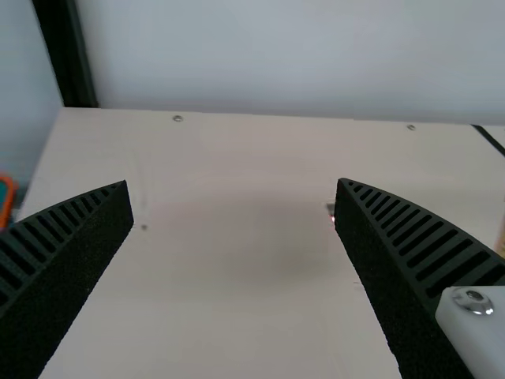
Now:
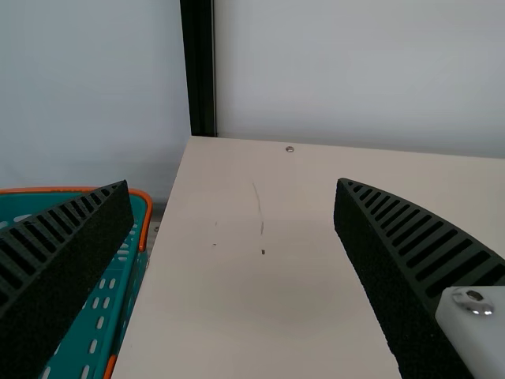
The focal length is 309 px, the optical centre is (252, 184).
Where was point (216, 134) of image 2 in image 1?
[94, 104]
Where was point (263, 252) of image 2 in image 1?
[144, 227]
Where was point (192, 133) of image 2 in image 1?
[64, 105]
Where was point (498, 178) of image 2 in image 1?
[373, 138]
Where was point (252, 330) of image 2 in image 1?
[129, 310]
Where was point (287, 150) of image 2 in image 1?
[175, 119]
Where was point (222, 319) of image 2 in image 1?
[96, 304]
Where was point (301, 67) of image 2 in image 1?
[182, 28]
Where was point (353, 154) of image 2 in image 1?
[243, 120]
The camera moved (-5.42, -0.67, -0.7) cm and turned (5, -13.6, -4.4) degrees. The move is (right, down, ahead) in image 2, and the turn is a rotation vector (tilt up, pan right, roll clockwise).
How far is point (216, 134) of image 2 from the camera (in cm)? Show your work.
Match in image 1: (94, 104)
Lens distortion: small
Without the rotation = (94, 104) rotated by (-5, 13.6, 4.4) degrees = (185, 130)
Disparity in x = 185 - 216 = -31 px
Pixels from centre = 185 - 252 = -67 px
Depth = (focal length · move right - pixels from centre · move ahead) / disparity = (309 · (-5.42) - (-67) · (-0.7)) / (-31) = (-1674.78 - 46.9) / (-31) = -1721.68 / (-31) = 55.5 cm
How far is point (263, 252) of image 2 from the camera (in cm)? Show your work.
Match in image 1: (144, 227)
Lens distortion: small
Without the rotation = (144, 227) rotated by (-5, 13.6, 4.4) degrees = (217, 247)
Disparity in x = 217 - 263 = -46 px
Pixels from centre = 217 - 252 = -35 px
Depth = (focal length · move right - pixels from centre · move ahead) / disparity = (309 · (-5.42) - (-35) · (-0.7)) / (-46) = (-1674.78 - 24.5) / (-46) = -1699.28 / (-46) = 36.9 cm
